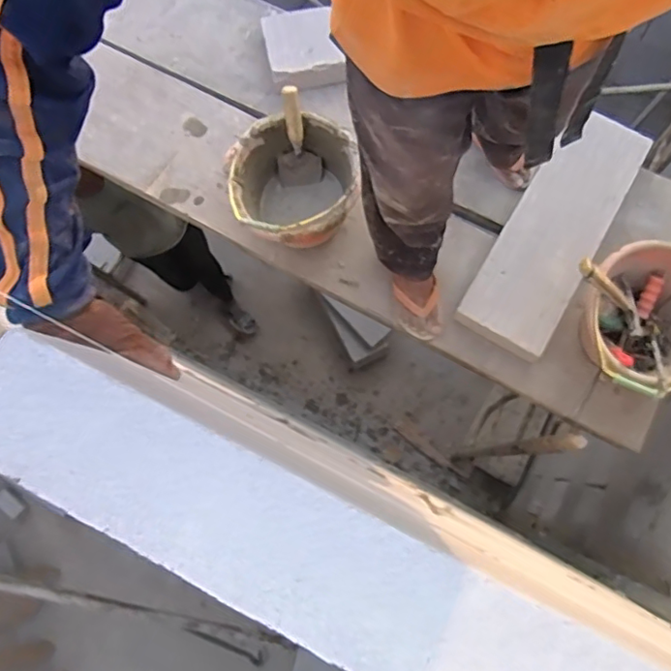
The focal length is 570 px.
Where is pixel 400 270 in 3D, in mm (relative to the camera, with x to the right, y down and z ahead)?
(145, -145, 1241)

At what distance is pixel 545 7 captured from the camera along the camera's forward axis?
0.30 metres

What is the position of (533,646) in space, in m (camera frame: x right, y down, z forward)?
(0.104, 0.161, 0.307)

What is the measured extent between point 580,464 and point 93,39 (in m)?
2.46

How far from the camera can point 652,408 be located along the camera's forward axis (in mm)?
1230

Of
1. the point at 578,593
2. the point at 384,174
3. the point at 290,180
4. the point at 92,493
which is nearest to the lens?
the point at 92,493

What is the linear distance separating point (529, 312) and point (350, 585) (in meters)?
1.02

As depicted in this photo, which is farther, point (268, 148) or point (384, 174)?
point (268, 148)

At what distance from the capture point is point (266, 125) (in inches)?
50.00

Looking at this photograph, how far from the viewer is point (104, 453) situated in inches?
13.79

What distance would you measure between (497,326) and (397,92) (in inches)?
29.69

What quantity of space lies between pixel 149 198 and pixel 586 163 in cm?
109.0

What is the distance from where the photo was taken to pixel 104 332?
0.50m

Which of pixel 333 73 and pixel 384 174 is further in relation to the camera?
pixel 333 73

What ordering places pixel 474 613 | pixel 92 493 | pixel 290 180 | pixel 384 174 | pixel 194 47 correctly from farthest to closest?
pixel 194 47, pixel 290 180, pixel 384 174, pixel 92 493, pixel 474 613

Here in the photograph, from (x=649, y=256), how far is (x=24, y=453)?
1.22 meters

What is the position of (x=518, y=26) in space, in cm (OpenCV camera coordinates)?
(11.7, -19.8, 33.9)

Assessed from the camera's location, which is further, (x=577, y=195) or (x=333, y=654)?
(x=577, y=195)

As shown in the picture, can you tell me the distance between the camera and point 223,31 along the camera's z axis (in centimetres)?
162.4

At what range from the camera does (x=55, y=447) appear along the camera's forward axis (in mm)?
354

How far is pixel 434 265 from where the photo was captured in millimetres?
1287

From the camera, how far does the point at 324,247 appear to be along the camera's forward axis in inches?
54.86

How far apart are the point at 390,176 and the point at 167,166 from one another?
87.9 cm
